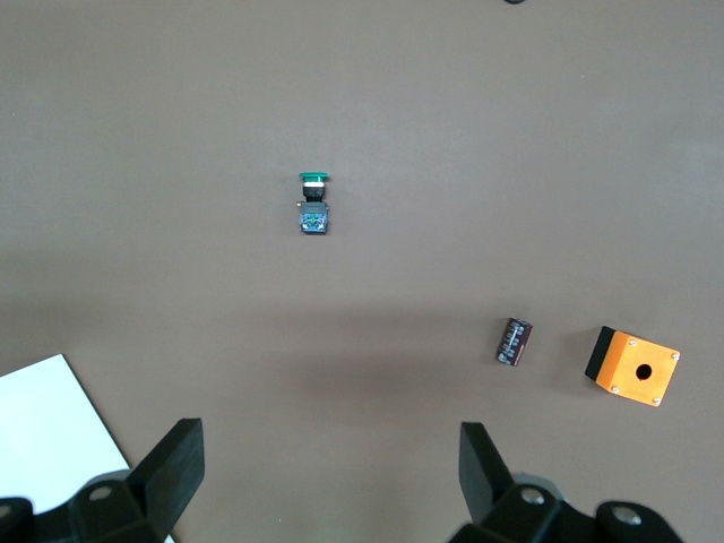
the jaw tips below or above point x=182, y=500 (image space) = Above
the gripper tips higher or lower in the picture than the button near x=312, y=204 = Lower
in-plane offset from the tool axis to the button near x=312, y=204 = Left 5.3 centimeters, up 10.2 centimeters
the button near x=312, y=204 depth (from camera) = 57.0 centimeters
